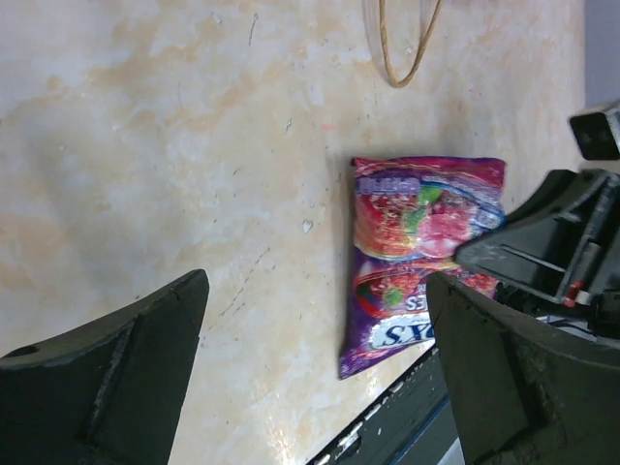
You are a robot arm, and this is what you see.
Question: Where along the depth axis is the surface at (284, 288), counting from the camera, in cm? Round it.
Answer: 24 cm

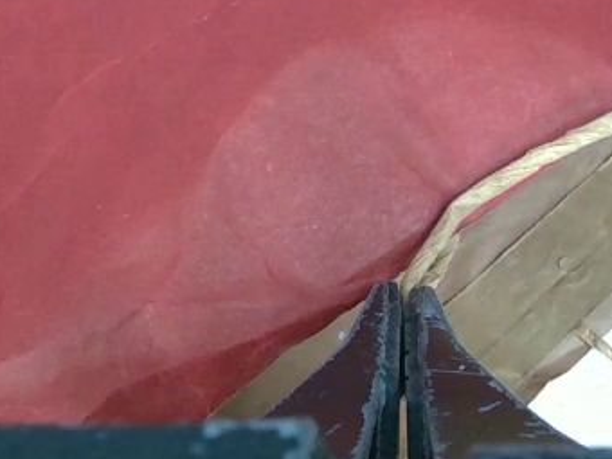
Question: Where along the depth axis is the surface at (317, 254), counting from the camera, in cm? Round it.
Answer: 16 cm

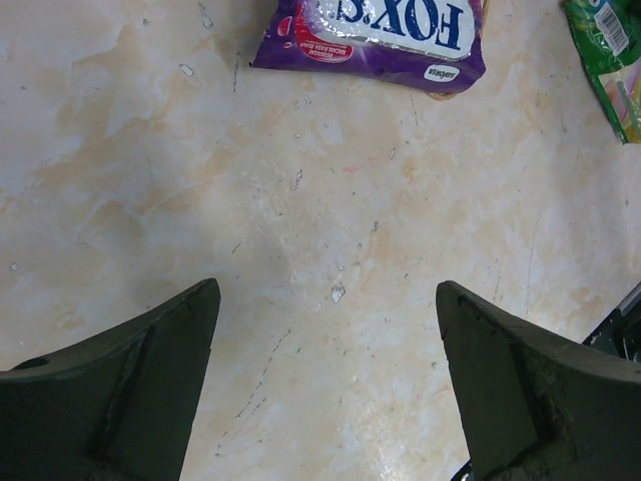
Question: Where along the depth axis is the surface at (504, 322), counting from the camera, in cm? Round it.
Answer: 10 cm

